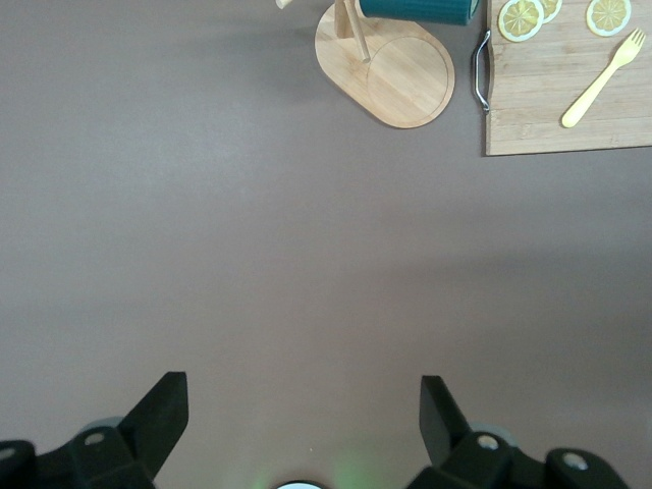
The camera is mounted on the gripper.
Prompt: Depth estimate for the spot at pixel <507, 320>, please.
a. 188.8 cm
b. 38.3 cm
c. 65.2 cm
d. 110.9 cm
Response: c

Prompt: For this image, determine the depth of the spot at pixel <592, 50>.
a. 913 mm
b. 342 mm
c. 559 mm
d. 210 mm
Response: c

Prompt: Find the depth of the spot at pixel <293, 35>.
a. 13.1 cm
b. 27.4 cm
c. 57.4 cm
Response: c

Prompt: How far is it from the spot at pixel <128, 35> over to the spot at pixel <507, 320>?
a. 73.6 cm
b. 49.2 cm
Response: a

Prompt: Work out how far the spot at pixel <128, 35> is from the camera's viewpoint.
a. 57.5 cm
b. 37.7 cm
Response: a

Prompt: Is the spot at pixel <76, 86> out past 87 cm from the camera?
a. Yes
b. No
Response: b

